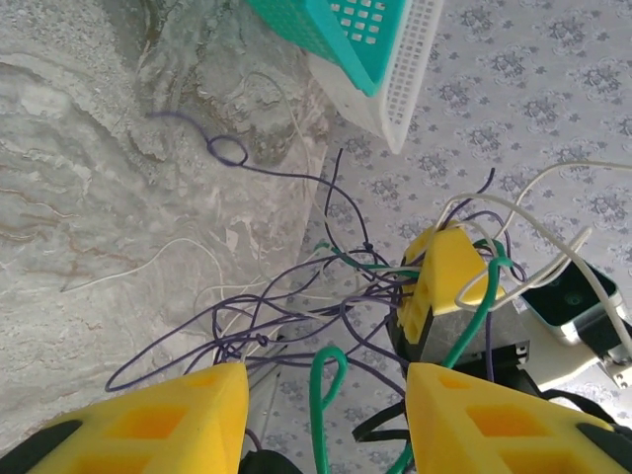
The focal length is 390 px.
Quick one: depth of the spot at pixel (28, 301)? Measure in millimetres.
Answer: Roughly 213 millimetres.
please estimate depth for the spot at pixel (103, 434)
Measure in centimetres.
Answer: Roughly 6.0 centimetres.
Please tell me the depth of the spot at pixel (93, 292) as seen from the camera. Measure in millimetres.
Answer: Roughly 254 millimetres.
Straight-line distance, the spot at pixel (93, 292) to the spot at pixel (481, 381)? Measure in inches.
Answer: Roughly 10.0 inches.
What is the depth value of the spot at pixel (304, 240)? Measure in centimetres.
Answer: Roughly 68.8 centimetres.
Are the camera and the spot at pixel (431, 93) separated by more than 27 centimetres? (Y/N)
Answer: Y.
